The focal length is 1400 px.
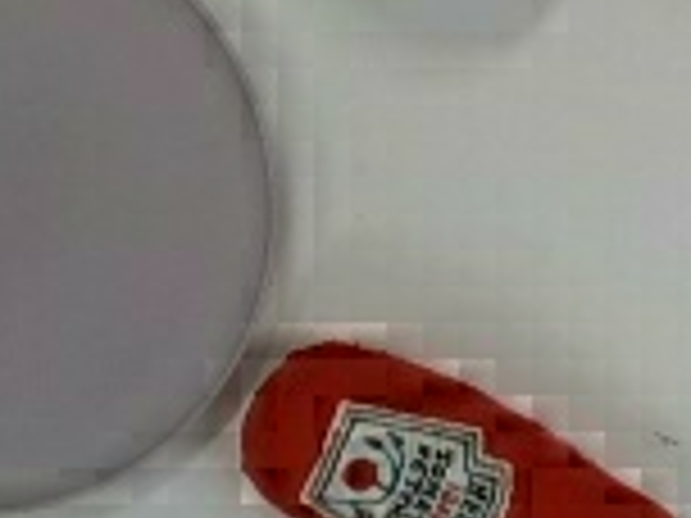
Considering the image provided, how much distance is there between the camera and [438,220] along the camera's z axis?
0.579 metres

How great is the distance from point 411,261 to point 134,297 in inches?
4.49

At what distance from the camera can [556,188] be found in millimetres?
584

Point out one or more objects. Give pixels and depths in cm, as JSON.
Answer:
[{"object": "Ketchup", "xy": [456, 479], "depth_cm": 52.8}]

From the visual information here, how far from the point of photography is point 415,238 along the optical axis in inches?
22.76

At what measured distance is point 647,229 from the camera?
1.925 ft

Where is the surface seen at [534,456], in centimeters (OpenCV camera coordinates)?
(7.2, 7.5, 53.3)

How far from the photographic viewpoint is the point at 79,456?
1.821 ft

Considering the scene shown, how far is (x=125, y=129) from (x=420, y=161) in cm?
12.1

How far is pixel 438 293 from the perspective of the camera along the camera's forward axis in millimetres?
577

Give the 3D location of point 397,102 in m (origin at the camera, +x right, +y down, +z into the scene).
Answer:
(0.021, -0.064, 0.580)

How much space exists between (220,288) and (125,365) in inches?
1.94

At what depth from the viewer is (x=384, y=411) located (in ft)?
1.751

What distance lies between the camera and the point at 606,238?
58.5 cm

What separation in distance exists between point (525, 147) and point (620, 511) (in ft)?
0.505
